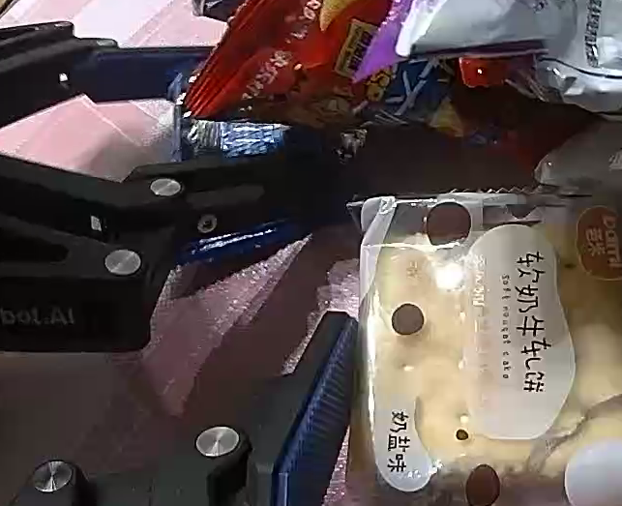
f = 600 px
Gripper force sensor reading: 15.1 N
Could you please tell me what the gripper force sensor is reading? The gripper force sensor is reading 15.1 N.
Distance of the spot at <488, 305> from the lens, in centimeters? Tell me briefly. Somewhere near 11.0 cm.
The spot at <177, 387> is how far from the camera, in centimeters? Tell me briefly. Close to 18.7 cm.
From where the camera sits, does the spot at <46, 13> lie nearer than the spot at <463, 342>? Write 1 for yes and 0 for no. 0
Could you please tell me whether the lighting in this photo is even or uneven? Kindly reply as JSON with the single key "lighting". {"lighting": "uneven"}
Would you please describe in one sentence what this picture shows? Black gripper parts with blue pads are beside a pale packaged snack with Chinese writing, with more colourful snack packets behind it on a pinkish surface.
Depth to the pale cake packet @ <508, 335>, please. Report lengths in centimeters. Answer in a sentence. I'd estimate 10.6 cm.
